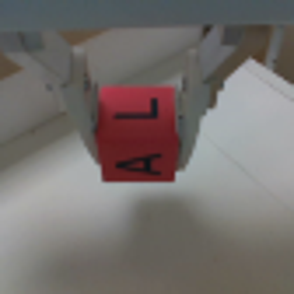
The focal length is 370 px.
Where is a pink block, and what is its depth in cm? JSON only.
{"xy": [138, 134], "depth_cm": 17.0}
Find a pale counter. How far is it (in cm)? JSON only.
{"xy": [148, 236], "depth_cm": 22.4}
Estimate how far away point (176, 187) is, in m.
0.24
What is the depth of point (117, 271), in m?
0.21
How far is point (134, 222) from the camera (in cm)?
23.1
